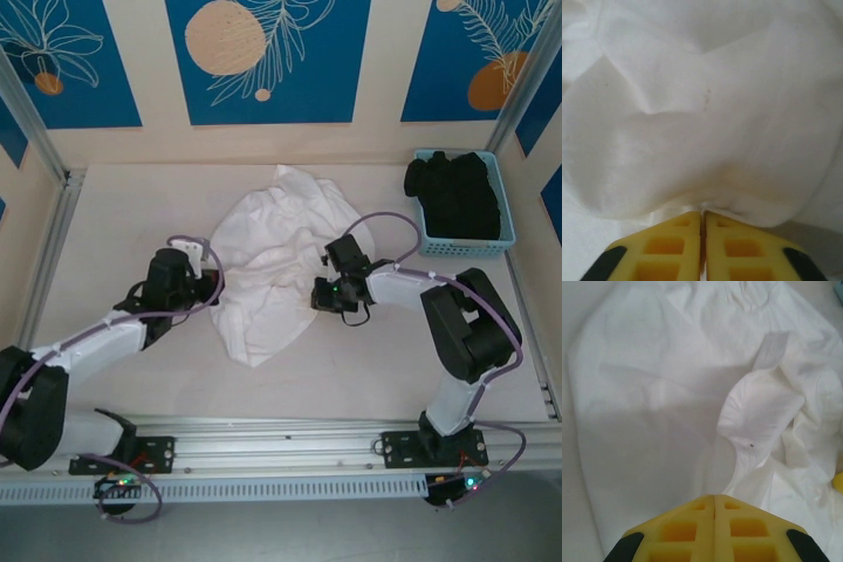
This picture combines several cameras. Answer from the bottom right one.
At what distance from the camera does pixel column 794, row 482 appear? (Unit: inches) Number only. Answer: 9.0
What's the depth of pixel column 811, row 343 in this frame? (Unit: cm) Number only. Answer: 34.6
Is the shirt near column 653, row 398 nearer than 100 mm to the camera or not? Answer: Nope.
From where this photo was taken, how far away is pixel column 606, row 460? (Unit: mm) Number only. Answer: 190
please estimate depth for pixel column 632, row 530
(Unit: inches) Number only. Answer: 2.6
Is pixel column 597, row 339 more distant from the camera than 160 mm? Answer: Yep.
